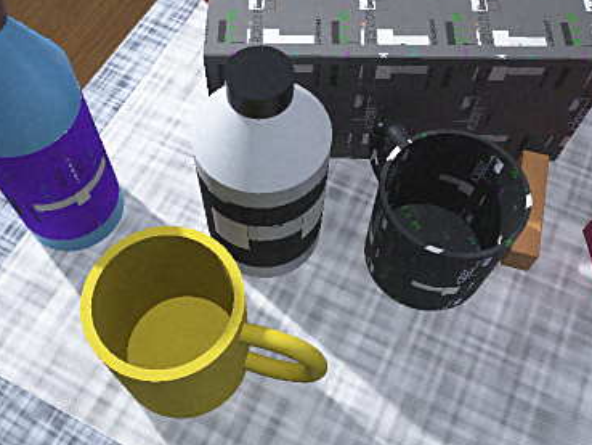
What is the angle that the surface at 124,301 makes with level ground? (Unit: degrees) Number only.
90
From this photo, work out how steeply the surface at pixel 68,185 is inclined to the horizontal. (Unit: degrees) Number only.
90
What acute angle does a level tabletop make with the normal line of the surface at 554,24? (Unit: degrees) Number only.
90
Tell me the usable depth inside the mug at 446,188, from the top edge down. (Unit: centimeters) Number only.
7
